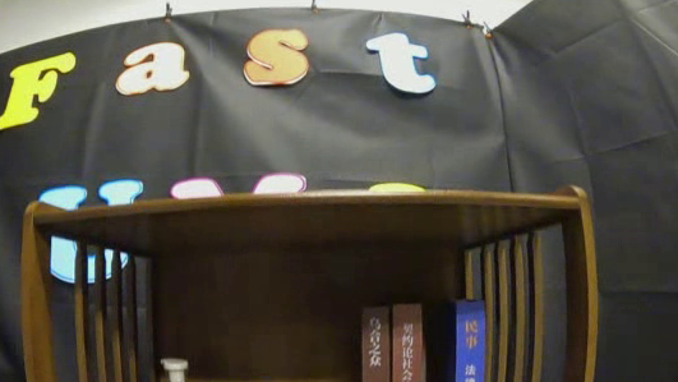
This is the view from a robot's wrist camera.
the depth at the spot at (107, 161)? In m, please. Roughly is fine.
1.2
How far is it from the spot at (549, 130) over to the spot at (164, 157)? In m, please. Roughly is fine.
1.2
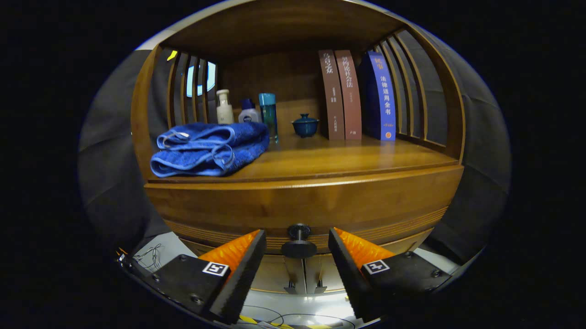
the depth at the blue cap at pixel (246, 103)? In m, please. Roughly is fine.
0.3
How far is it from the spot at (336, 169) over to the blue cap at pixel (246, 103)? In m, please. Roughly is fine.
0.3
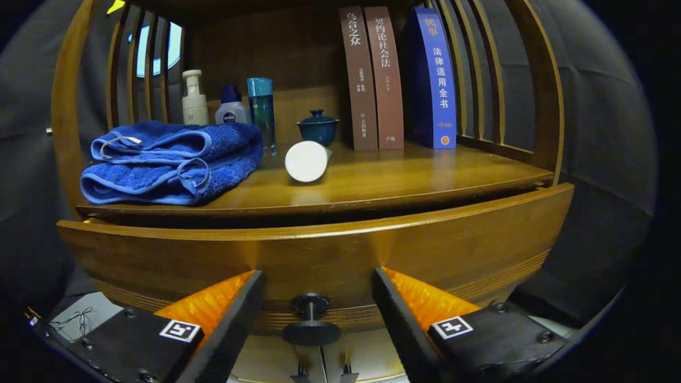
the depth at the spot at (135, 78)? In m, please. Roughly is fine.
0.2
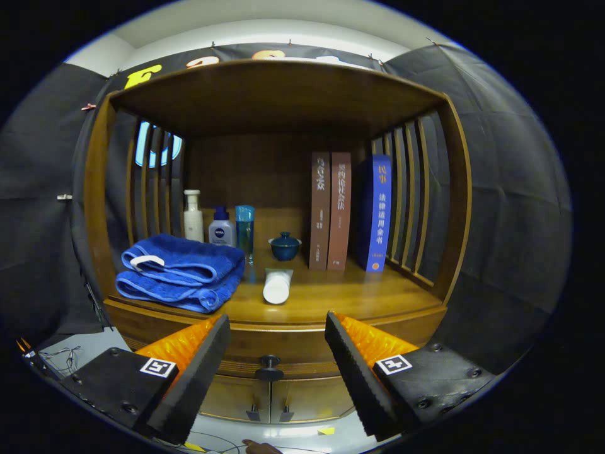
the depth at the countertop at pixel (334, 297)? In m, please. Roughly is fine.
0.3
